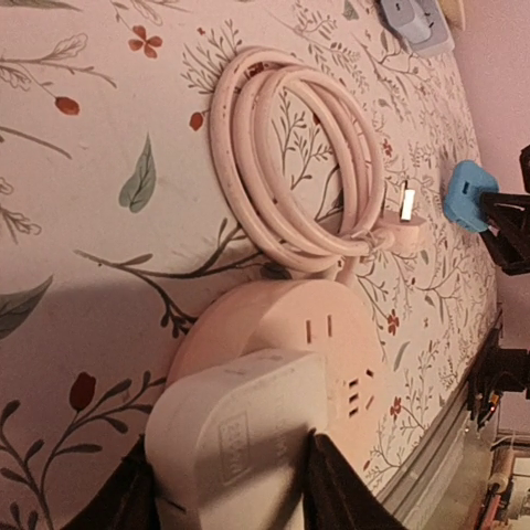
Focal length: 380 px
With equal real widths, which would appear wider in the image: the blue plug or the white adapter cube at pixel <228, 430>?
the white adapter cube
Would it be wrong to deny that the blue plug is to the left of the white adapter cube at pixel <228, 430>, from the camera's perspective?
no
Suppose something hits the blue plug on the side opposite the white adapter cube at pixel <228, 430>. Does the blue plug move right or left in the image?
left
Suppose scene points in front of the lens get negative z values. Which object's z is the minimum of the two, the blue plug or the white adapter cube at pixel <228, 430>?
the blue plug
